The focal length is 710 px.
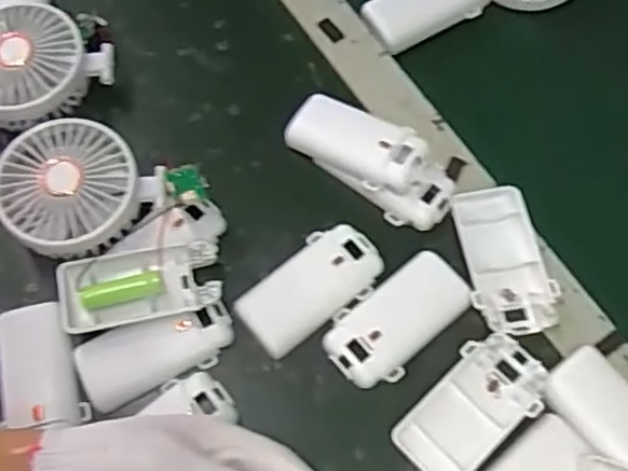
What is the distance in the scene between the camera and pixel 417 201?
47.0cm

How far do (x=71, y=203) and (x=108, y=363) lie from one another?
103 mm

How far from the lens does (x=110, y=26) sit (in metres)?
0.53

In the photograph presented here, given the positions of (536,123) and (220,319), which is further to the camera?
(536,123)

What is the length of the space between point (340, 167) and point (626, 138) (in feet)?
0.91

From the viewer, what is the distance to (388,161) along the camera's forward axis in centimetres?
46.1

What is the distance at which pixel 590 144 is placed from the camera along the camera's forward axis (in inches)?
23.87

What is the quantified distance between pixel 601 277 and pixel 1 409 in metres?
0.47

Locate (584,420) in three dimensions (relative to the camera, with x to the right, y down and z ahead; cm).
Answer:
(15.5, 10.7, 42.4)

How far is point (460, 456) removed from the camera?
415 mm

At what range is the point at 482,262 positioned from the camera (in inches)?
18.43

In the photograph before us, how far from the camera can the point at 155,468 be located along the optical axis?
0.34m

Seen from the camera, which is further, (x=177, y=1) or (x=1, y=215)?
(x=177, y=1)

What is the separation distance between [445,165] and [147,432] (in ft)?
0.88

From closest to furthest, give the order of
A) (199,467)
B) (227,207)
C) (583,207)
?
1. (199,467)
2. (227,207)
3. (583,207)

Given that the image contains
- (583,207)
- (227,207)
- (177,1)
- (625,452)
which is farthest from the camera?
(583,207)

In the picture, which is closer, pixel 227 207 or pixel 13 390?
pixel 13 390

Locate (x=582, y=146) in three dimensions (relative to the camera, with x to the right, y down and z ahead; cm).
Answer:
(22.0, -7.4, 60.5)

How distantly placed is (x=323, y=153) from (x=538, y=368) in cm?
19.0

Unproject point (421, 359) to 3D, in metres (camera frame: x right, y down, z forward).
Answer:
(0.065, 0.076, 0.444)

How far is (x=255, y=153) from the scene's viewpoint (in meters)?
0.49

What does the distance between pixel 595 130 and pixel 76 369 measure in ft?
1.47

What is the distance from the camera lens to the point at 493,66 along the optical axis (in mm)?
573
